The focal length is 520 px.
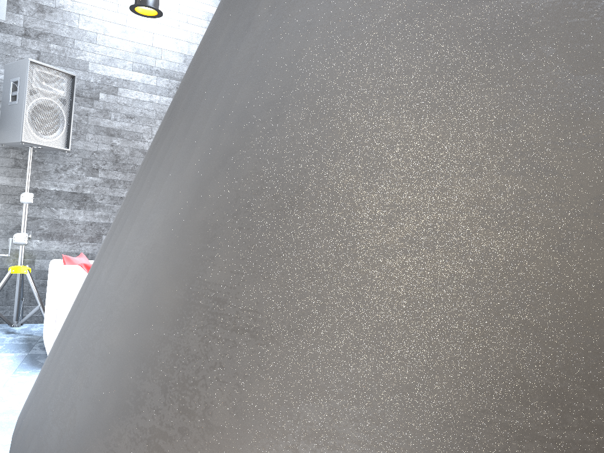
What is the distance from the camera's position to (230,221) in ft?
0.78

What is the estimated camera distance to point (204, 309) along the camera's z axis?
0.22 meters

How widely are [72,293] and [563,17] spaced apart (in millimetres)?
3774

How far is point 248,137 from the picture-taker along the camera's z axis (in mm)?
256

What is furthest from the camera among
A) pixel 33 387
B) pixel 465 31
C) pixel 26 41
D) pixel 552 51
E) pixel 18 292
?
pixel 26 41

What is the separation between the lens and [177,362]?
22 cm

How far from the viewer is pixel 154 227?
0.96 feet

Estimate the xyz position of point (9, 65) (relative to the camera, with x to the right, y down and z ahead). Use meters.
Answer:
(-2.46, -1.34, 4.41)

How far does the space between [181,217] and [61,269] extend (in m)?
3.74

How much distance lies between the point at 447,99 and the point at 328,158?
0.17 ft

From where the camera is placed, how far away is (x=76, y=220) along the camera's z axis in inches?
200

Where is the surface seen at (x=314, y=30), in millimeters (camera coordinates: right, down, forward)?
(6, -95, 256)

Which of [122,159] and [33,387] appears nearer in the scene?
[33,387]

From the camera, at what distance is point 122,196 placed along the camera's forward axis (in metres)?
5.28

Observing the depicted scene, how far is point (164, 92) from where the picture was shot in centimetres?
544

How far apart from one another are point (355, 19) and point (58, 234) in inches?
209

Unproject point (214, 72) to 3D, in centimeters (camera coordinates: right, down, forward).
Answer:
(-5, -10, 33)

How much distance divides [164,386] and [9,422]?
296cm

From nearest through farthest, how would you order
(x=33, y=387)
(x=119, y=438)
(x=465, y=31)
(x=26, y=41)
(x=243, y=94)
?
(x=465, y=31) < (x=119, y=438) < (x=243, y=94) < (x=33, y=387) < (x=26, y=41)

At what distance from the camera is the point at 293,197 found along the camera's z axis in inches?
8.5

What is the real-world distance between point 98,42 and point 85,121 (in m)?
0.78

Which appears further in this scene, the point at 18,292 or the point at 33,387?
the point at 18,292
